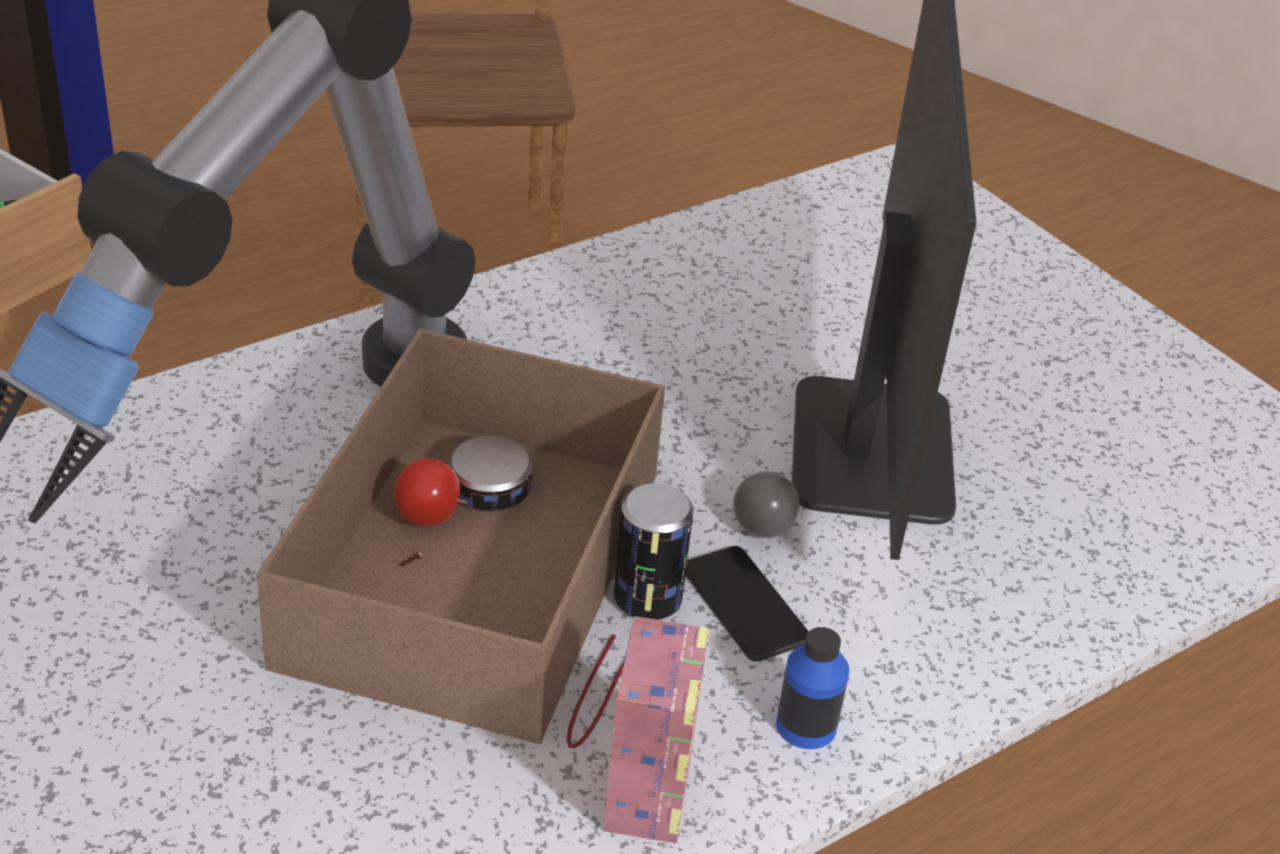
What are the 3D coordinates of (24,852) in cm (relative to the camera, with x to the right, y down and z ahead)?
(-49.4, 34.1, 140.9)

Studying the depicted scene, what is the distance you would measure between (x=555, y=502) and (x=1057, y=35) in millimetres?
3036

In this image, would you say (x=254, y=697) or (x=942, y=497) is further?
(x=942, y=497)

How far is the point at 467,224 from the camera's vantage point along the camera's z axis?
3.858 m

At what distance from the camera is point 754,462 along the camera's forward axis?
1850 mm

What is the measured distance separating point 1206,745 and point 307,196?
2216 mm

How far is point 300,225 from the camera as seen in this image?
12.489 feet

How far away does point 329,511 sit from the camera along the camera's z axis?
163.2 centimetres

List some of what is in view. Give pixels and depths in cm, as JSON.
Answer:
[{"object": "box", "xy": [654, 729], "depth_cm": 137.7}, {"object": "monitor", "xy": [902, 318], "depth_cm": 170.8}]

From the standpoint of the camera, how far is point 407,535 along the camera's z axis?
5.646ft

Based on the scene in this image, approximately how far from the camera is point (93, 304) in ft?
4.814

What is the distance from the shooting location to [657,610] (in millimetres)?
1646

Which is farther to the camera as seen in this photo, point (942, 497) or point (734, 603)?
point (942, 497)

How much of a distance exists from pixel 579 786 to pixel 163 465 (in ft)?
1.897

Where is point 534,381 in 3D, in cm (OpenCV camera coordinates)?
(-10.7, -4.6, 178.2)

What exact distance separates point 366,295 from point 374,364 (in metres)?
1.702

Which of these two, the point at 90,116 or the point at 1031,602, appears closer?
the point at 1031,602

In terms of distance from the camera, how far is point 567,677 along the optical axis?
158.7 cm
